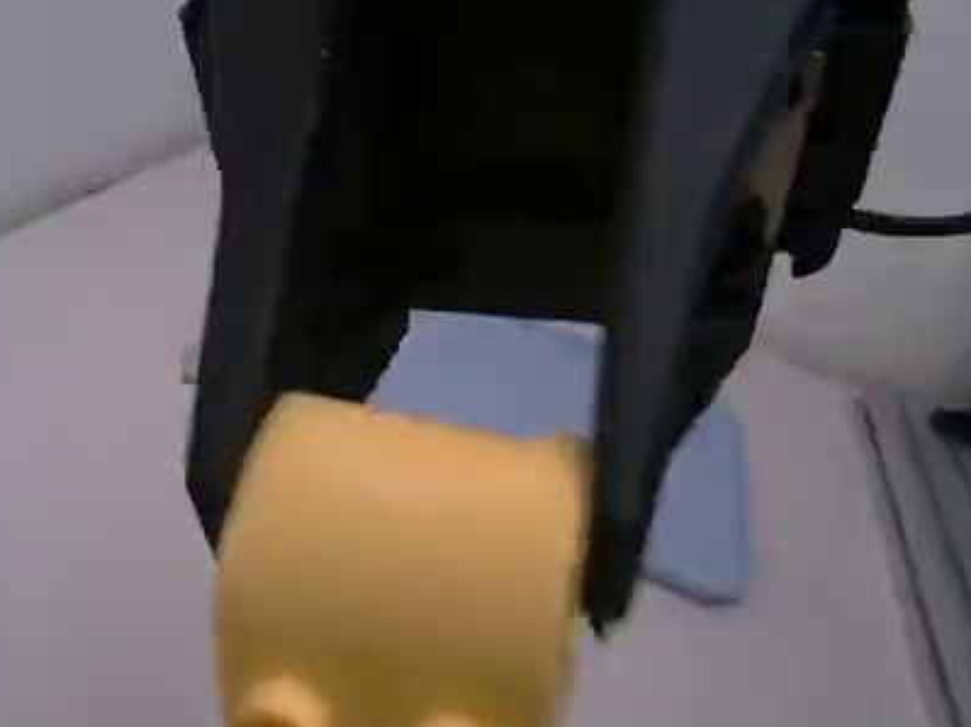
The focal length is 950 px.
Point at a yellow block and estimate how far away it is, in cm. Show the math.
Location: (395, 611)
Endpoints: (217, 640), (565, 697)
Apparent span = √((565 - 217)² + (697 - 640)²) = 353 px
Actual span ≈ 3.0 cm
Distance from the camera = focal length × actual span / apparent span = 950 × 3.0 / 353 = 8.1 cm
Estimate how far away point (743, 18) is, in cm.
9.3
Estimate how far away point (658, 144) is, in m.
0.089
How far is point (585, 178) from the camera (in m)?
0.139
